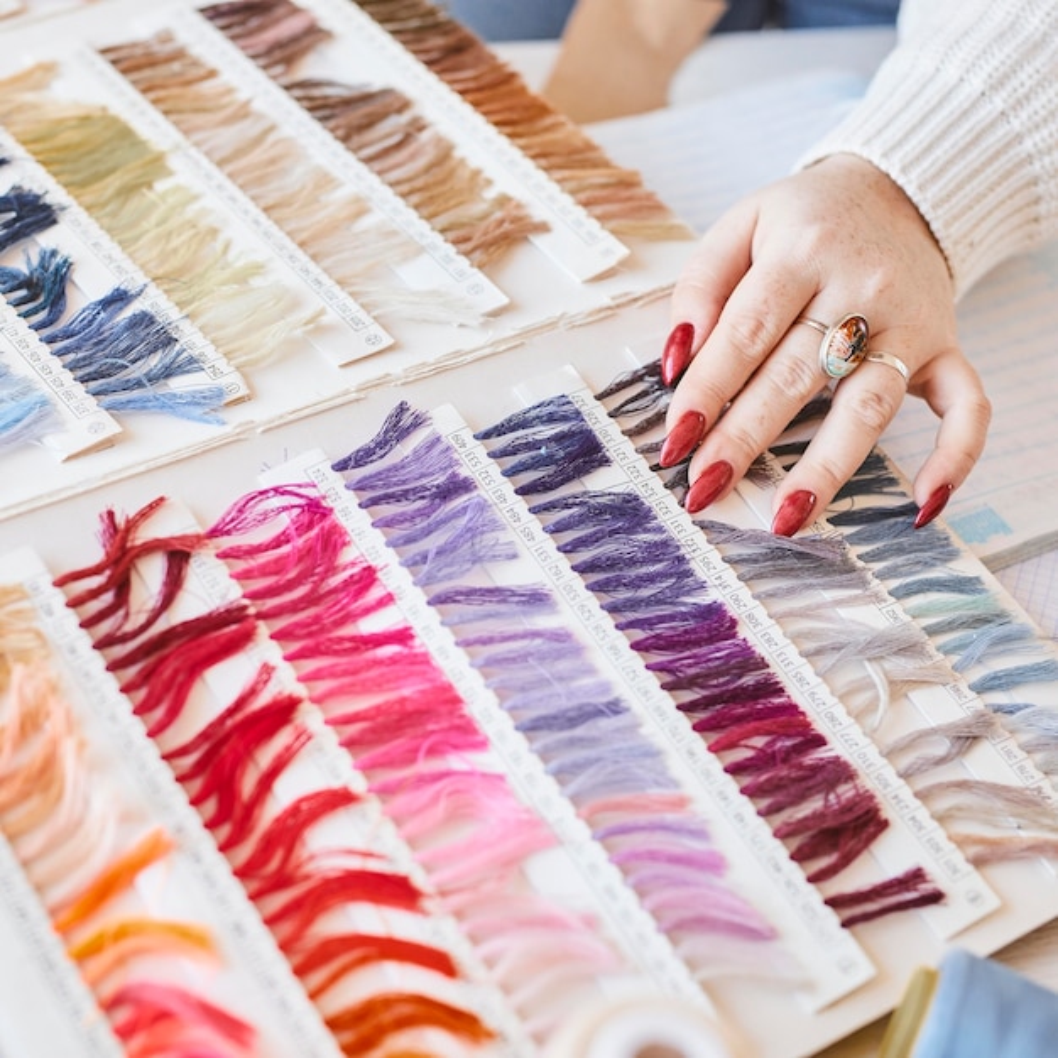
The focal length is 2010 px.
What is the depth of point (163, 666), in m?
0.694
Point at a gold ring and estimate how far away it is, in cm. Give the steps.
Pixel: (840, 343)
Edge pixels: (840, 377), (842, 316)
Apparent size = sqrt((842 - 840)^2 + (377 - 316)^2) = 61 px
Real size: about 2.4 cm
Depth = focal length * real size / apparent size = 2010 * 2.4 / 61 = 79.1 cm
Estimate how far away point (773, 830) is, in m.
0.686
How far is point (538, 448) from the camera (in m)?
0.772
